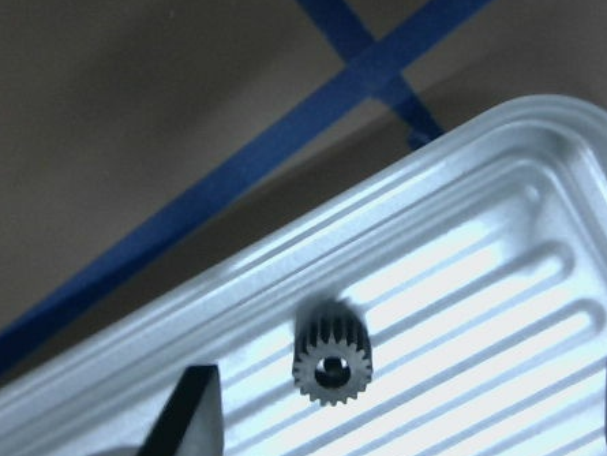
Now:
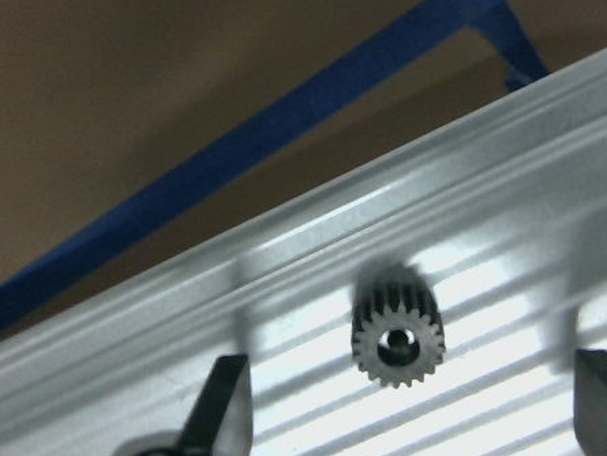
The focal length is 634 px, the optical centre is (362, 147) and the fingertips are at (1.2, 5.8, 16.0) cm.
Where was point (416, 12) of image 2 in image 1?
[326, 89]
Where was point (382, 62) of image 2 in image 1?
[300, 131]
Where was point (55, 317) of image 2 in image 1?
[35, 371]
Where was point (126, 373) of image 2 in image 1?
[101, 411]
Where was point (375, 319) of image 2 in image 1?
[310, 350]
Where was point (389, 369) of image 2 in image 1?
[326, 391]
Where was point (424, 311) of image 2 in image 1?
[352, 340]
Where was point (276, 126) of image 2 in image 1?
[213, 192]
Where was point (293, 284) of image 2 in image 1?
[241, 324]
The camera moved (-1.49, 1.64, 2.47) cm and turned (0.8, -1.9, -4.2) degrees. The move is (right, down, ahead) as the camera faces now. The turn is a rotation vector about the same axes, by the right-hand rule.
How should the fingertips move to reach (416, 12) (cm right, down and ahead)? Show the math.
Same point in image 1: (326, 89)
Lens distortion: small
Without the rotation = (326, 89) rotated by (-0.8, 1.9, 4.2) degrees = (351, 96)
Parallax in y = 96 - 12 = 84 px
Pixels from centre = 96 - 147 = -51 px
Depth = (focal length * move down - pixels from centre * move ahead) / parallax = (634 * 1.64 - (-51) * 2.47) / 84 = (1039.76 - (-125.97)) / 84 = 1165.73 / 84 = 13.9 cm
Right of the camera = (x - centre x) * depth / focal length = (416 - 362) * 13.9 / 634 = 1.2 cm
Down from the camera = (y - centre y) * depth / focal length = (12 - 147) * 13.9 / 634 = -3.0 cm
Offset = (right, down, depth) - fingertips = (1.2, -3.0, 13.9) - (1.2, 5.8, 16.0) = (0.0, -8.8, -2.1) cm
Between the fingers? no
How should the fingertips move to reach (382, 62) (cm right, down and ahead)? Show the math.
Same point in image 1: (300, 131)
Lens distortion: small
Without the rotation = (300, 131) rotated by (-0.8, 1.9, 4.2) degrees = (322, 136)
Parallax in y = 136 - 62 = 74 px
Pixels from centre = 136 - 147 = -11 px
Depth = (focal length * move down - pixels from centre * move ahead) / parallax = (634 * 1.64 - (-11) * 2.47) / 74 = (1039.76 - (-27.17)) / 74 = 1066.93 / 74 = 14.4 cm
Right of the camera = (x - centre x) * depth / focal length = (382 - 362) * 14.4 / 634 = 0.5 cm
Down from the camera = (y - centre y) * depth / focal length = (62 - 147) * 14.4 / 634 = -1.9 cm
Offset = (right, down, depth) - fingertips = (0.5, -1.9, 14.4) - (1.2, 5.8, 16.0) = (-0.7, -7.7, -1.6) cm
Between the fingers? no
